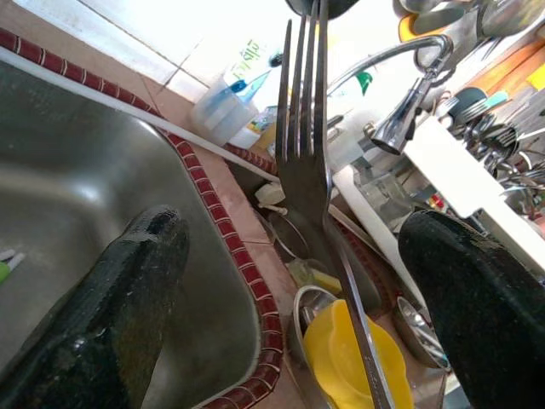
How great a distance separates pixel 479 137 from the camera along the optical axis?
0.697 metres

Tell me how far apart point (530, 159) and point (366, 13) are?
17.54 inches

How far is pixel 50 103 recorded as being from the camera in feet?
1.077

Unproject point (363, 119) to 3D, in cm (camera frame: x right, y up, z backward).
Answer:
(22.6, 21.9, -87.1)

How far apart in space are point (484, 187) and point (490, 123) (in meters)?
0.132

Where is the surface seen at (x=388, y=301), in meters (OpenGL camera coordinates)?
(0.232, -0.193, -0.693)

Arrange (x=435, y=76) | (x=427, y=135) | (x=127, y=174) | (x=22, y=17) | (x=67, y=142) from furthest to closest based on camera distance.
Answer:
(x=427, y=135) > (x=435, y=76) > (x=127, y=174) > (x=67, y=142) > (x=22, y=17)

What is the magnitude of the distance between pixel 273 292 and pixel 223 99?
0.823ft

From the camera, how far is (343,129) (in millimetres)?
821

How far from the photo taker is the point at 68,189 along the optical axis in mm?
409

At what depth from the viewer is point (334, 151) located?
81.2cm

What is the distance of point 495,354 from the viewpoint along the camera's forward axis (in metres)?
0.065

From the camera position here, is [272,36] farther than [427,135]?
No

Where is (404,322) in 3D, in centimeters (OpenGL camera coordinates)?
(23.4, -20.9, -61.2)

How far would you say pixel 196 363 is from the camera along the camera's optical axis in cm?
35.3

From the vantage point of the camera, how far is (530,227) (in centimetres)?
69.0

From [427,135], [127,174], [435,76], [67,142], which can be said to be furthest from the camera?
[427,135]

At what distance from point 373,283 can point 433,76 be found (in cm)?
42.3

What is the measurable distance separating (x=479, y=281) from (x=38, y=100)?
0.382 meters

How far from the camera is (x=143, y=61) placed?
0.443m

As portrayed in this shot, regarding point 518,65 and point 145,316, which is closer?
point 145,316

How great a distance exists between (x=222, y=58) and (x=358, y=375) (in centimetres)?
44.6

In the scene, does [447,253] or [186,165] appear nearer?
[447,253]
